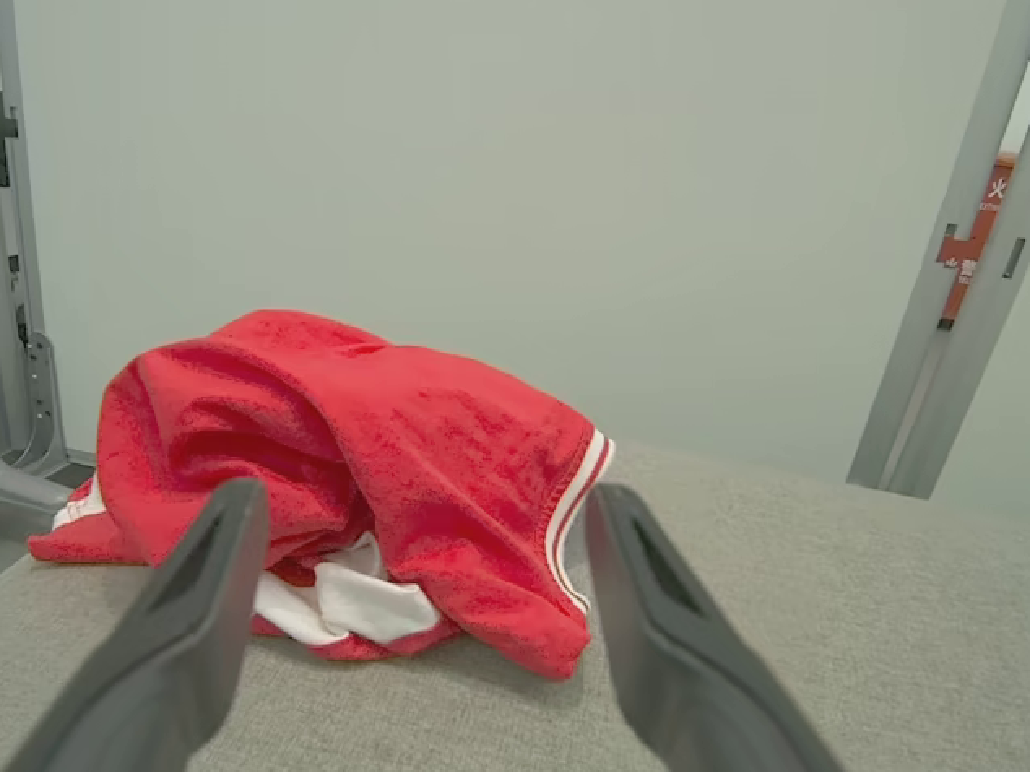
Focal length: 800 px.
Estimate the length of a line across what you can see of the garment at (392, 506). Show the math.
Actual size ≈ 20.3 cm
Opposite edges: (100, 424), (564, 555)
Apparent size = √((564 − 100)² + (555 − 424)²) = 482 px
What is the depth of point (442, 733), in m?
0.28
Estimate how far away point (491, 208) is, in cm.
80.6
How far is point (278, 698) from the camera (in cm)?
29.7
